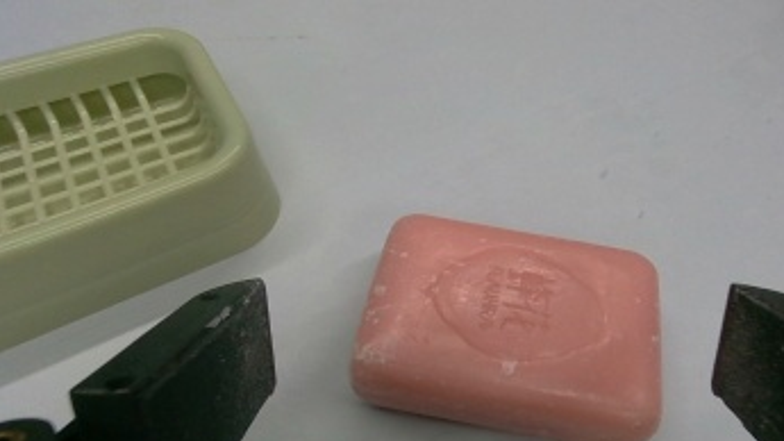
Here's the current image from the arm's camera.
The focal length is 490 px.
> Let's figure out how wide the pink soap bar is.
roughly 0.073 m
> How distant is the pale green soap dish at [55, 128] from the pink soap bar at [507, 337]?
Roughly 0.170 m.
